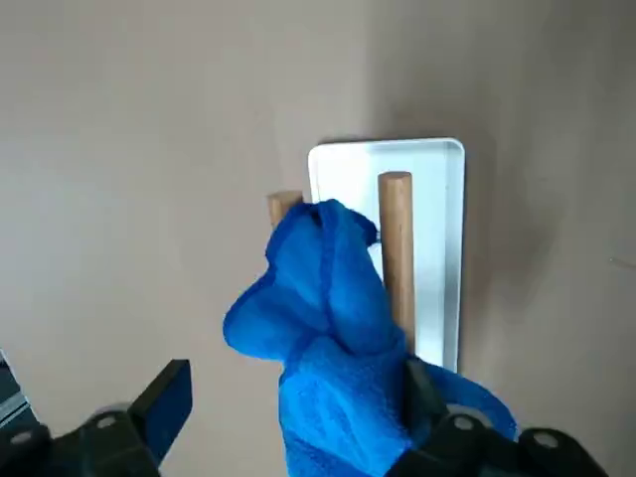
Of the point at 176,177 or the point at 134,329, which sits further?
the point at 134,329

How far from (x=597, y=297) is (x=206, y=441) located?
457 mm

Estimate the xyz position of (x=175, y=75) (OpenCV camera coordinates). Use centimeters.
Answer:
(-11.2, -13.2, 29.8)

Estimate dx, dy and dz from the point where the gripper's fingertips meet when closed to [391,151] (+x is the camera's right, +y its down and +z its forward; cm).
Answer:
(5.7, -11.3, 10.6)

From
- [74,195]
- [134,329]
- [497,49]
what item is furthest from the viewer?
[134,329]

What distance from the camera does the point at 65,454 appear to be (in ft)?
0.309

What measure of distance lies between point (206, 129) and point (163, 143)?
0.047 m

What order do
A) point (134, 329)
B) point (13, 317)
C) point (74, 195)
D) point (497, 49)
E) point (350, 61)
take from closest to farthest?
point (497, 49), point (350, 61), point (74, 195), point (134, 329), point (13, 317)

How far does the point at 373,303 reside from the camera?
0.131 meters

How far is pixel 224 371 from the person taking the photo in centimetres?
41.8

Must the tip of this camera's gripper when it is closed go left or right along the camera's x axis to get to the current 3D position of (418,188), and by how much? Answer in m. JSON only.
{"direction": "right", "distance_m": 0.075}

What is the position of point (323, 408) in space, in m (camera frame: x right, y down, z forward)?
(0.001, 0.064, 0.148)

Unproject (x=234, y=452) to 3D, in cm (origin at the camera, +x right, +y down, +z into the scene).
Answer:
(-10.6, 25.8, 47.4)

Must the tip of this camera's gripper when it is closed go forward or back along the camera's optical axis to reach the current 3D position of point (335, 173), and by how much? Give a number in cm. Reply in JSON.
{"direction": "forward", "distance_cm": 12.8}

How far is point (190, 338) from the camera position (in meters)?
0.416

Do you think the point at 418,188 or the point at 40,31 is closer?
the point at 418,188

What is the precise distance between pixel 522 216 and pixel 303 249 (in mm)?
182

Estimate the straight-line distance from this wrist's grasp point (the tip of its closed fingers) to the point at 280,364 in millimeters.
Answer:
241

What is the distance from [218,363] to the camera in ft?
1.366

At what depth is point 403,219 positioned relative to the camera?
171 mm

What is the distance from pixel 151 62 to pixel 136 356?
336mm

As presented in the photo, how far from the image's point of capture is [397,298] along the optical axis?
184 millimetres

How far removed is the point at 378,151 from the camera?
0.871 ft

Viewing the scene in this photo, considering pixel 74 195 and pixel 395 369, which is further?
pixel 74 195

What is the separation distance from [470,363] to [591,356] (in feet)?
0.273

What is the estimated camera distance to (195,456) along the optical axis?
0.510m

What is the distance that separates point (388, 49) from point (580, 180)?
0.470ft
